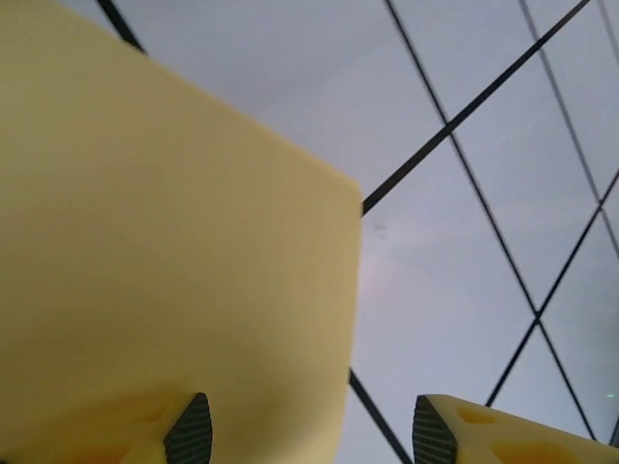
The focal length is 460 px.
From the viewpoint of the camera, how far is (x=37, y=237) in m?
0.096

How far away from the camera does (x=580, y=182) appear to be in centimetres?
25.4

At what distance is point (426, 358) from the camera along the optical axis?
0.537 ft

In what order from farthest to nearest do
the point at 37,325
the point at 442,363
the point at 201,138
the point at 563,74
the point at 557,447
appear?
the point at 563,74, the point at 442,363, the point at 201,138, the point at 37,325, the point at 557,447

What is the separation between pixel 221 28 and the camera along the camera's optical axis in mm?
129

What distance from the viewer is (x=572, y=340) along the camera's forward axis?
23.1cm

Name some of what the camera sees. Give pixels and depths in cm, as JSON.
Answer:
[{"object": "paper", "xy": [136, 258], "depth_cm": 10.8}]

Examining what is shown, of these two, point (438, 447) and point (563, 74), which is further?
point (563, 74)

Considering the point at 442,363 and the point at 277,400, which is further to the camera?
the point at 442,363

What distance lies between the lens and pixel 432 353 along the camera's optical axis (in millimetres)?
166

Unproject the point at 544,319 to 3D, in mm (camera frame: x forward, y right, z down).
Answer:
(216, 113, 42)

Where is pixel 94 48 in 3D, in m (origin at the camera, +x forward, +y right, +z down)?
(0.108, -0.051, -0.043)

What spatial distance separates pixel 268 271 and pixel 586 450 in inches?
3.34

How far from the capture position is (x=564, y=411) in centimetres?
21.9

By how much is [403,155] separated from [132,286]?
106mm

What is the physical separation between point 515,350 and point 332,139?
128 mm

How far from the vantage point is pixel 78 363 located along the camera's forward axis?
0.098m

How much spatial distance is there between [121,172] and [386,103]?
9.8 centimetres
